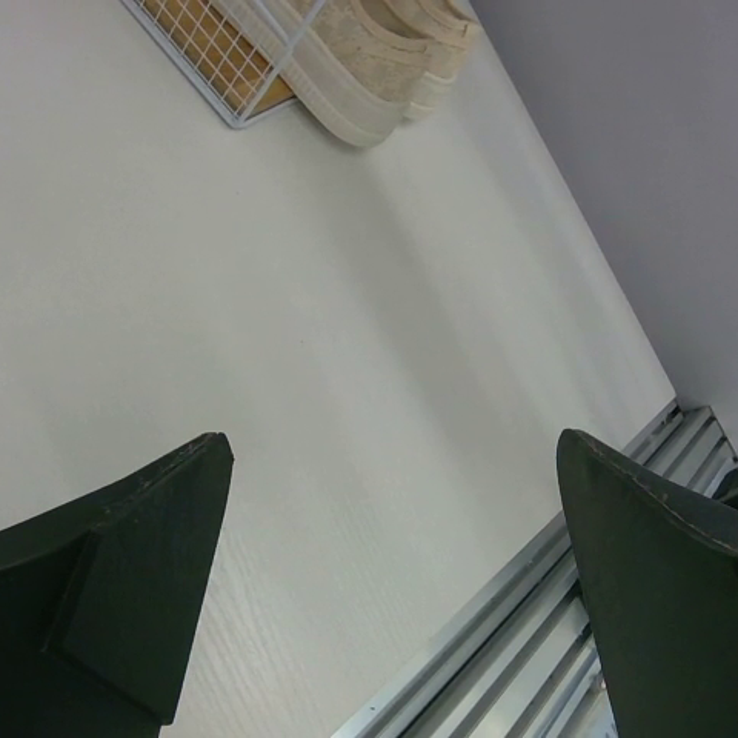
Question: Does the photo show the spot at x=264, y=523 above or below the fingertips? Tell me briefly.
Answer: The spot at x=264, y=523 appears below the fingertips in the photo.

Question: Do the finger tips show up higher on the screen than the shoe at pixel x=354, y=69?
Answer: No.

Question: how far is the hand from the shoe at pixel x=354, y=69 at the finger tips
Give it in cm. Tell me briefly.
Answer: The separation between the fingertips and the shoe at pixel x=354, y=69 measures 36.5 centimetres.

